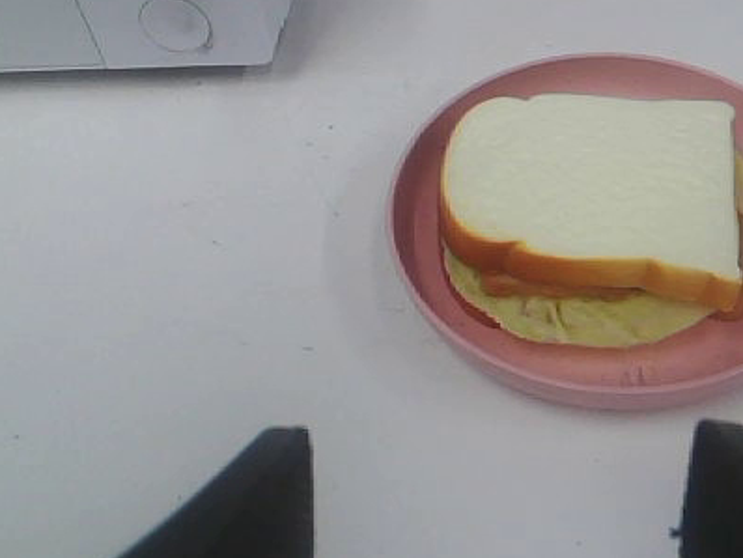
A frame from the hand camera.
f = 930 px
Please state whether the sandwich near <605, 221> is down or up from the round button near <174, 23> in the image frame. down
Horizontal position check: is the round button near <174, 23> right or left of the plate near <714, 355> in the image? left
Answer left or right: which side of the sandwich near <605, 221> is the hand on in the photo? left
Does a forward move of 230 mm leave the gripper's fingertips short of the round button near <174, 23>? (Y/N) Y
